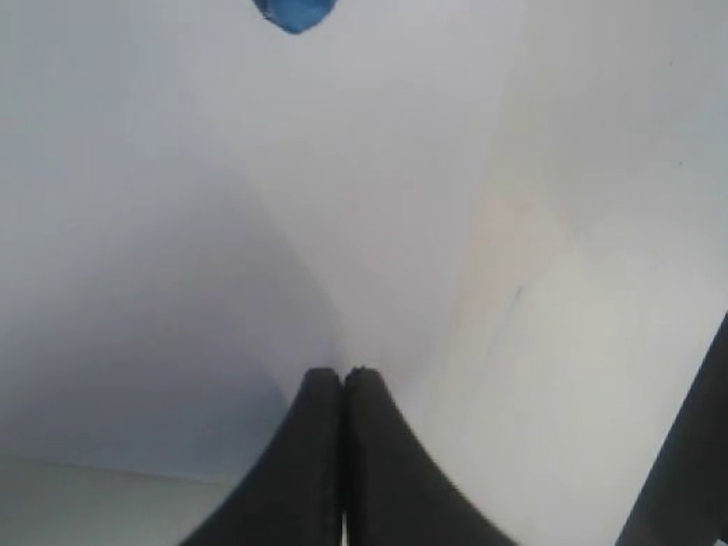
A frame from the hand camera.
the paper at [377, 143] distance from lens: 5.3in
shallower of point [248, 52] and point [519, 408]: point [248, 52]
extra camera distance point [538, 201] compared to point [308, 260]: 1.9in
point [344, 535] z distance from camera: 4.0in
straight-line distance point [248, 52] to the paper at [377, 143]: 1.3in
